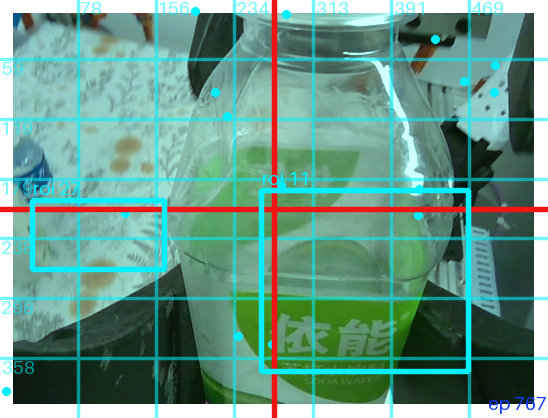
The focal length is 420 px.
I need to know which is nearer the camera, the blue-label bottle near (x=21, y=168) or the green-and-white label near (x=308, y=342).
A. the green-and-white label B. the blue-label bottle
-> A.
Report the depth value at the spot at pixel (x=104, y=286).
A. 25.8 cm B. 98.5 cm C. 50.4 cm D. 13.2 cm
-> C.
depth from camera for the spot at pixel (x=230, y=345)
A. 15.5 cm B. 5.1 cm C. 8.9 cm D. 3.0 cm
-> C.
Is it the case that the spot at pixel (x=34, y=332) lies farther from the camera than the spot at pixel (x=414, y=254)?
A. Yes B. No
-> A.
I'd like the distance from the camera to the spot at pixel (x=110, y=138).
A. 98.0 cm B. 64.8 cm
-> B.
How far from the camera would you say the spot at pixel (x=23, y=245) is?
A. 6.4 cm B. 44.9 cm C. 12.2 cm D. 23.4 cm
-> B.
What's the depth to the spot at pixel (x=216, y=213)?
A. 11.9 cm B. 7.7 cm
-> B.
